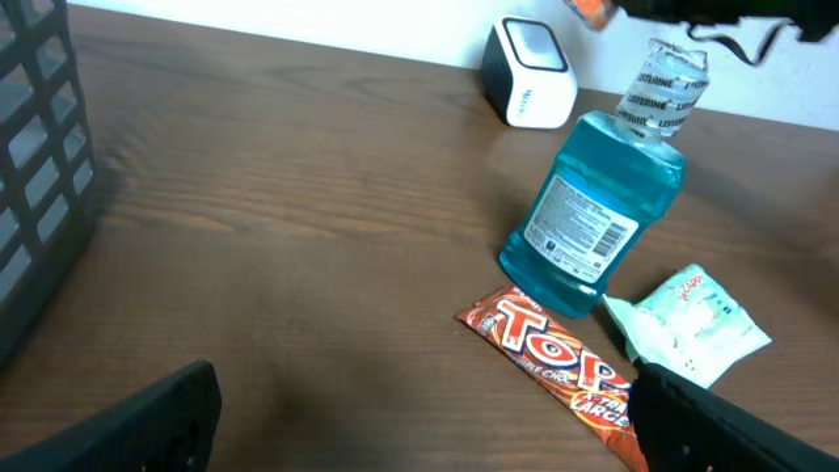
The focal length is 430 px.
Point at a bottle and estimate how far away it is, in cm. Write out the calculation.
Location: (616, 177)
Edge pixels: (566, 142), (668, 207)
Apparent span = sqrt((668 - 566)^2 + (207 - 142)^2) = 121 px
Actual span ≈ 6.7 cm
Depth = focal length * actual span / apparent span = 430 * 6.7 / 121 = 23.8 cm
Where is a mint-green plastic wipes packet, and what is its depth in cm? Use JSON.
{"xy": [691, 332], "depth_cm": 28.8}
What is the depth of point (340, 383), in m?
0.23
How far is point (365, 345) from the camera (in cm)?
25.5
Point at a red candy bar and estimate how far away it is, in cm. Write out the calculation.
Location: (505, 319)
Edge pixels: (552, 392), (588, 350)
Apparent span = sqrt((588 - 552)^2 + (392 - 350)^2) = 55 px
Actual span ≈ 3.4 cm
Depth = focal length * actual span / apparent span = 430 * 3.4 / 55 = 26.6 cm
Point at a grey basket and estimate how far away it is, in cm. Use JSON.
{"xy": [45, 131], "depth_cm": 19.4}
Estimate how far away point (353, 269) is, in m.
0.29
